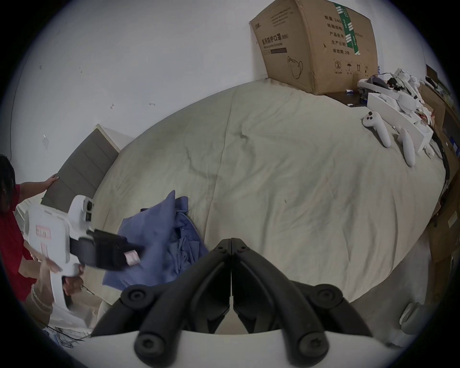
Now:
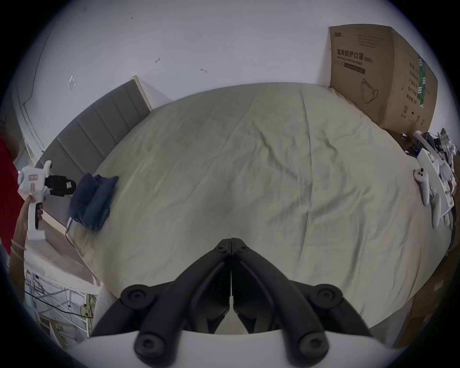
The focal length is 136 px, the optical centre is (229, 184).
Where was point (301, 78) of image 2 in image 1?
[238, 80]
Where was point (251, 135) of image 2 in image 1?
[181, 153]
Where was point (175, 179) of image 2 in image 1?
[132, 205]
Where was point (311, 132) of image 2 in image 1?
[229, 131]
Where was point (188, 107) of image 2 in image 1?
[144, 142]
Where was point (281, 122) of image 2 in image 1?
[206, 132]
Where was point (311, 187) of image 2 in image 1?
[217, 179]
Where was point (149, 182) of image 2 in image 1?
[118, 212]
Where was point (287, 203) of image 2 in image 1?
[197, 198]
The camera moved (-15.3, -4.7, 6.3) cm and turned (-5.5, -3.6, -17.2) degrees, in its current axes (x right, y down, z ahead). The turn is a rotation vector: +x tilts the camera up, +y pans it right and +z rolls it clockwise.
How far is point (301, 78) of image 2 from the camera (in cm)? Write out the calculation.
Match in image 1: (238, 80)
Lens distortion: too large to triangulate
Depth ≈ 67.5 cm
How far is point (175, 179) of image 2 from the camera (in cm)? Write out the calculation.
Match in image 1: (132, 205)
Lens distortion: too large to triangulate
Depth ≈ 31.5 cm
